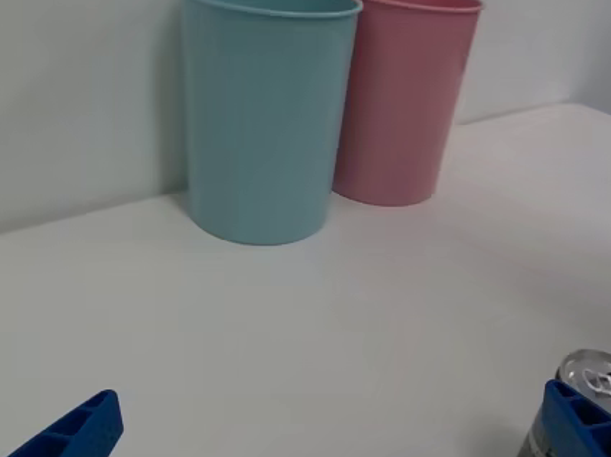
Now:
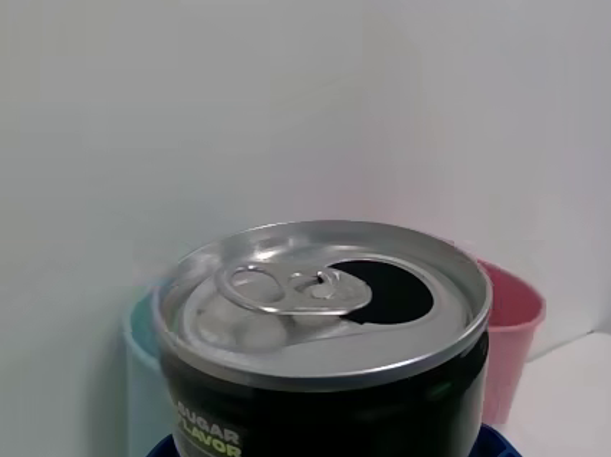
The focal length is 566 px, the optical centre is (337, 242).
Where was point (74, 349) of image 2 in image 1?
[142, 25]
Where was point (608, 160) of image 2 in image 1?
out of view
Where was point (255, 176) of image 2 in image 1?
out of view
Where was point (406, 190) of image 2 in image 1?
out of view
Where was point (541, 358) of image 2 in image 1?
[514, 114]
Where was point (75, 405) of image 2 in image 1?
[145, 71]
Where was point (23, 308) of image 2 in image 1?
out of view
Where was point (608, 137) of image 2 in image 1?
out of view
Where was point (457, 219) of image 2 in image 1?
out of view
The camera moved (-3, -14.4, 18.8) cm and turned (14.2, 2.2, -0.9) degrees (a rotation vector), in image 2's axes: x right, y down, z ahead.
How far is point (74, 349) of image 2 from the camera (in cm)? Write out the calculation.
In image 1: (142, 25)
Lens distortion: small
With the camera's turn undone = (142, 25) rotated by (-14.2, -2.2, 0.9) degrees = (132, 170)
Parallax in y = 170 - 349 = -179 px
Pixels from centre = 170 - 242 = -72 px
Depth = (focal length * move down - pixels from centre * move ahead) / parallax = (566 * (-14.4) - (-72) * 18.8) / (-179) = (-8150.4 - (-1353.6)) / (-179) = -6796.8 / (-179) = 38.0 cm
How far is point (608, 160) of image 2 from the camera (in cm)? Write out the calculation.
In image 1: out of view, so can't triangulate
Depth ~ 76.5 cm
